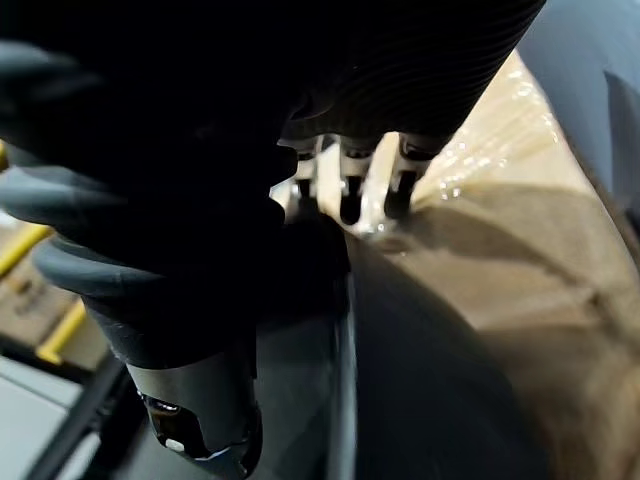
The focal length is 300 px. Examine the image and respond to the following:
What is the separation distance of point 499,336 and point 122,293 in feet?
0.523

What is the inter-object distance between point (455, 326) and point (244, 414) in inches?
3.77

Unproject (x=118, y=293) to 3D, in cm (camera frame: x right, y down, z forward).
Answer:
(-3.9, 0.8, 6.1)

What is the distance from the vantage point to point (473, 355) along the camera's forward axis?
0.130m

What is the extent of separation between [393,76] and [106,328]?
0.092 m

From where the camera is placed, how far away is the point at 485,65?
0.077 meters

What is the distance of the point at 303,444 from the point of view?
125mm

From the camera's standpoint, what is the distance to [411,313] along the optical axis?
0.121 m

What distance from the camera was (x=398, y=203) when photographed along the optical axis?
160mm

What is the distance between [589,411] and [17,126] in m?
0.164

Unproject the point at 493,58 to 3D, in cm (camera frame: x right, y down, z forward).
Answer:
(4.6, -4.9, 7.6)

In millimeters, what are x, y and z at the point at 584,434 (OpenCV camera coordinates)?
(89, 59, 97)

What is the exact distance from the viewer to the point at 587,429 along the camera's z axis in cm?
9.7

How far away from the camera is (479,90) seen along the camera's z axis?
0.293ft

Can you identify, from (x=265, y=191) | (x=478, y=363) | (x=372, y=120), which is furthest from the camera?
(x=478, y=363)

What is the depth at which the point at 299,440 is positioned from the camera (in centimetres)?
12.6

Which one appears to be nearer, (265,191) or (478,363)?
(265,191)

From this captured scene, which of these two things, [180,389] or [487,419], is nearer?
[180,389]

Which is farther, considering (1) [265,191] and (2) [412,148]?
(2) [412,148]

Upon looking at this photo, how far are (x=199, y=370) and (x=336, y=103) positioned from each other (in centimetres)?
8.1

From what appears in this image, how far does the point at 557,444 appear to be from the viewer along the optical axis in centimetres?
9.6

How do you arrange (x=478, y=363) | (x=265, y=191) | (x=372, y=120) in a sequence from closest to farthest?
(x=265, y=191) → (x=372, y=120) → (x=478, y=363)

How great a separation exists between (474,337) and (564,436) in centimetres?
4.1
